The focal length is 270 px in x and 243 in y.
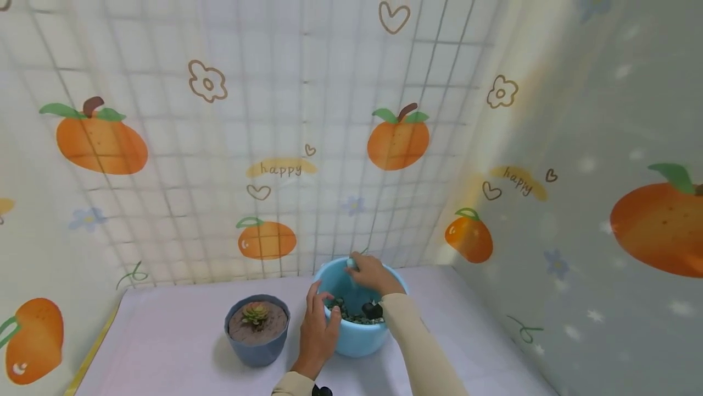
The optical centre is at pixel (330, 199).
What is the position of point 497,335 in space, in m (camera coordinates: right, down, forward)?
(0.436, 0.395, 0.712)

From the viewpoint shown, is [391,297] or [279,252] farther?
[279,252]

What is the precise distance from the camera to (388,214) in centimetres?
75.1

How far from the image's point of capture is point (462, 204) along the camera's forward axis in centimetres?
78.4

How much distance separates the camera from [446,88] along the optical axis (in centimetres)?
57.0

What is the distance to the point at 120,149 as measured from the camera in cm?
54.6

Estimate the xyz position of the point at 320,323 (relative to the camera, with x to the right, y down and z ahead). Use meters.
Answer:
(-0.020, 0.268, 0.526)

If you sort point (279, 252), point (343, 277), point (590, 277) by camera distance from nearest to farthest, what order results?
1. point (590, 277)
2. point (343, 277)
3. point (279, 252)

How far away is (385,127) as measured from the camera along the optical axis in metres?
0.59

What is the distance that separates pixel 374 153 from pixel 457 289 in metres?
0.56

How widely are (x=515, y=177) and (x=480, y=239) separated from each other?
0.720 ft

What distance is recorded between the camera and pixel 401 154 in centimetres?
63.9

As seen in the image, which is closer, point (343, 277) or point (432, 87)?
point (432, 87)

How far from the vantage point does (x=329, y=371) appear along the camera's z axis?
25.00 inches

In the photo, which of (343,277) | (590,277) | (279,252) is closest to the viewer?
(590,277)

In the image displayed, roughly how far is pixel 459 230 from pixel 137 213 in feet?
2.87

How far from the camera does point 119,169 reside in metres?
0.57

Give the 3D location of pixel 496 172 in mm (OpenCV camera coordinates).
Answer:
(420, -73, 692)

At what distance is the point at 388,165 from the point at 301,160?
20.8 centimetres

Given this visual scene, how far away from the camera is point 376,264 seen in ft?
2.00

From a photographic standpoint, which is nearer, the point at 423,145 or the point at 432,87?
the point at 432,87

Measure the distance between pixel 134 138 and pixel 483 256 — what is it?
0.91 m

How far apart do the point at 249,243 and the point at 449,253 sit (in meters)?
0.65
